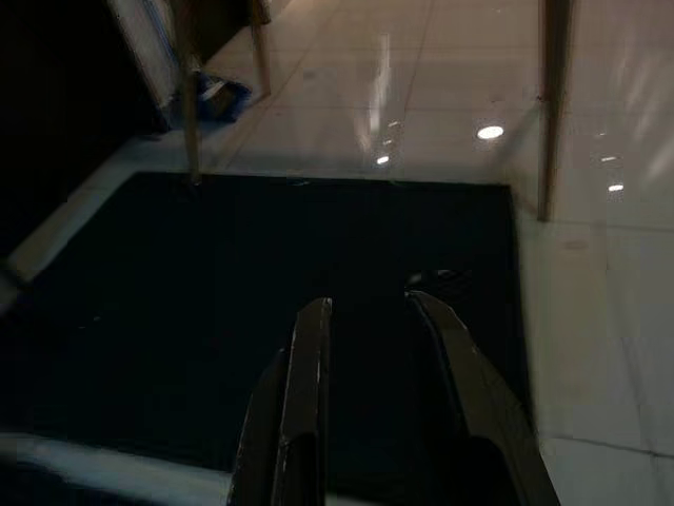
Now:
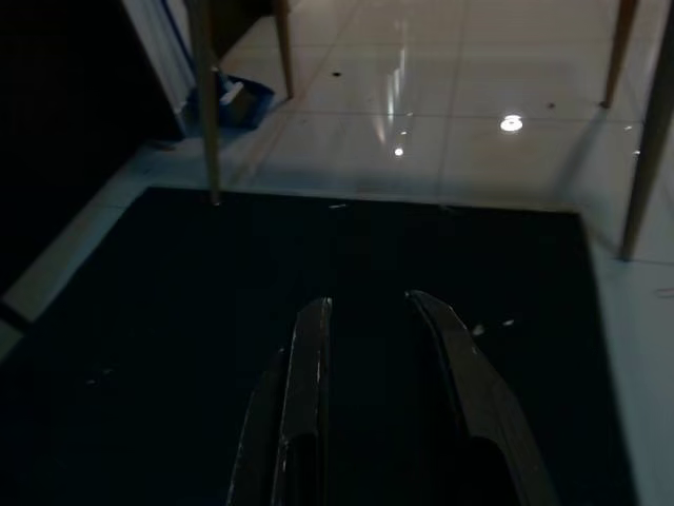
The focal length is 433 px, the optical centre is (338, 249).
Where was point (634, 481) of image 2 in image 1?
[529, 385]
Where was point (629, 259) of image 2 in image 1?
[546, 220]
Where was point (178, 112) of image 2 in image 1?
[162, 106]
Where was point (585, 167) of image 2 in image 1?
[518, 148]
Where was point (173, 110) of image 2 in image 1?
[157, 105]
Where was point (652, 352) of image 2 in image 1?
[556, 291]
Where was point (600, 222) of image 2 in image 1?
[526, 192]
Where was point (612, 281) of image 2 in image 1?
[530, 238]
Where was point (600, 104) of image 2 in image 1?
[538, 98]
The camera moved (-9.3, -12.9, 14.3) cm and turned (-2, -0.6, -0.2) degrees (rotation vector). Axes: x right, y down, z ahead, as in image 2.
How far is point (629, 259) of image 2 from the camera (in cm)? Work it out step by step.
Match in image 1: (546, 220)
Lens distortion: small
With the camera's turn undone = (546, 220) rotated by (2, 0.6, 0.2) degrees = (552, 205)
Shift in x = 552 - 629 = -77 px
Pixels from centre = 552 - 338 = 214 px
Depth = (focal length * move right - pixels from centre * move ahead) / shift = (433 * (-9.3) - 214 * 14.3) / (-77) = (-4026.9 - 3060.2) / (-77) = -7087.1 / (-77) = 92.0 cm
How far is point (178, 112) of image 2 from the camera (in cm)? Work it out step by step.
Match in image 1: (162, 106)
Lens distortion: small
With the camera's turn undone = (162, 106) rotated by (2, 0.6, 0.2) degrees = (166, 89)
Shift in y = 89 - 112 = -23 px
Pixels from centre = 89 - 249 = -160 px
Depth = (focal length * move down - pixels from centre * move ahead) / shift = (433 * (-12.9) - (-160) * 14.3) / (-23) = (-5585.7 - (-2288)) / (-23) = -3297.7 / (-23) = 143.4 cm
